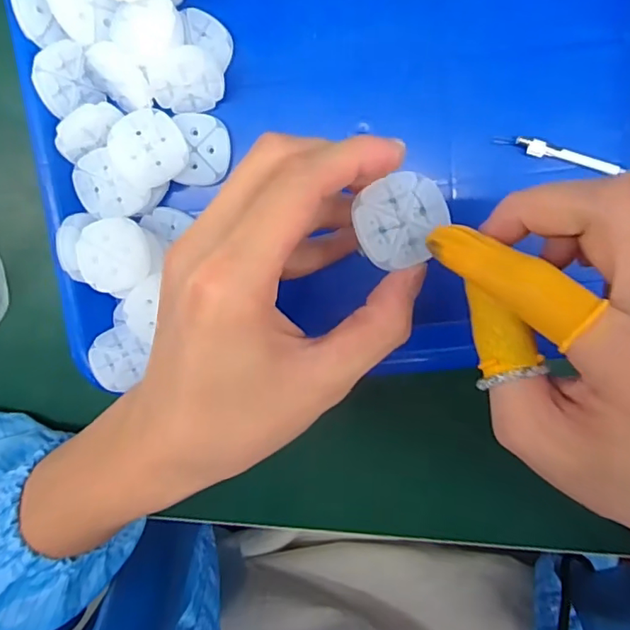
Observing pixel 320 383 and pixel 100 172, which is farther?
pixel 100 172

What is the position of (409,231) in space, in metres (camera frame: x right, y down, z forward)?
(0.036, -0.032, 0.205)

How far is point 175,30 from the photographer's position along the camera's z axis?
0.252 meters

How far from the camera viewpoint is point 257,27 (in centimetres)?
27.2

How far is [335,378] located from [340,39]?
17.9cm

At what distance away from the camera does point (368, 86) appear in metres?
0.276

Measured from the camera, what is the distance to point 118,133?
262mm

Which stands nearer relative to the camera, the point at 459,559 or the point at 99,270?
the point at 99,270

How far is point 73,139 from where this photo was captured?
26.0 centimetres

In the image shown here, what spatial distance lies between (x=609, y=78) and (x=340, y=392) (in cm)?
21.1

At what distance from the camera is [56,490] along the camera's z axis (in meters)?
0.252

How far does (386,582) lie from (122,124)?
1.118 ft

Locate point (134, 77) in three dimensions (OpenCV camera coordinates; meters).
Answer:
(-0.086, -0.113, 0.254)

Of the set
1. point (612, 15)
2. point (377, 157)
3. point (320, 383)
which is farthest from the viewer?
point (612, 15)

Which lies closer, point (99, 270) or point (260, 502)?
point (99, 270)

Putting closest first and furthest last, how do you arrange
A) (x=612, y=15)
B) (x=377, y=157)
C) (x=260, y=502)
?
(x=377, y=157)
(x=612, y=15)
(x=260, y=502)

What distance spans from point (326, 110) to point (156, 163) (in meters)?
0.092

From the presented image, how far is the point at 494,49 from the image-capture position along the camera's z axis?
268 millimetres

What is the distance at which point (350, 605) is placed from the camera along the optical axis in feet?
1.184

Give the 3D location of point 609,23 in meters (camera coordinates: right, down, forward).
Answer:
(0.144, -0.143, 0.261)

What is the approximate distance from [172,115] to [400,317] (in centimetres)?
16.3

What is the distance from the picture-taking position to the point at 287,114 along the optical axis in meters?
0.280

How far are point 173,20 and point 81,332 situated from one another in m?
0.161
